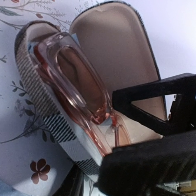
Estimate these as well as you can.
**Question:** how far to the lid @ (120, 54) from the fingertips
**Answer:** 88 mm from the fingertips.

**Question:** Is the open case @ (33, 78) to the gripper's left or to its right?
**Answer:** From what I can see, left.

